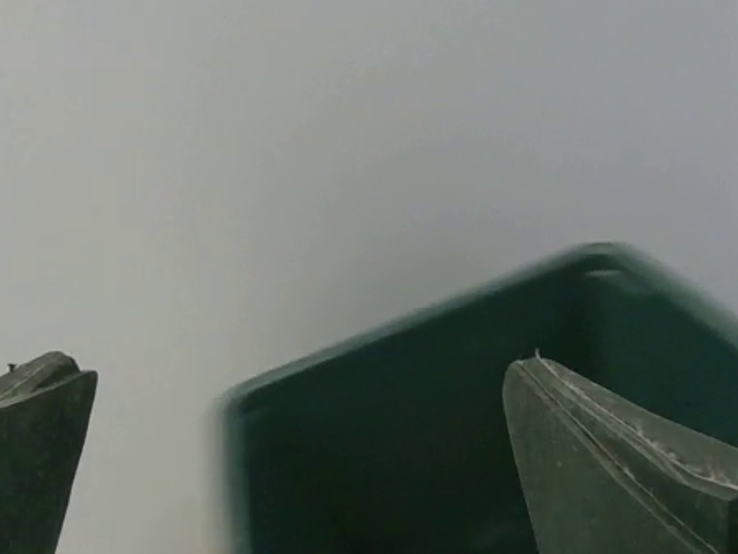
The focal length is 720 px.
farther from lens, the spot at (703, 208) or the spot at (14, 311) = The spot at (703, 208).
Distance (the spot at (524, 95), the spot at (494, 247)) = 11.2 cm.
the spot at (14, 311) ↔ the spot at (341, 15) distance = 28.5 cm.
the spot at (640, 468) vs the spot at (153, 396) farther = The spot at (153, 396).
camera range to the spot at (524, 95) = 49.6 cm.
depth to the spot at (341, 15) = 43.8 cm.
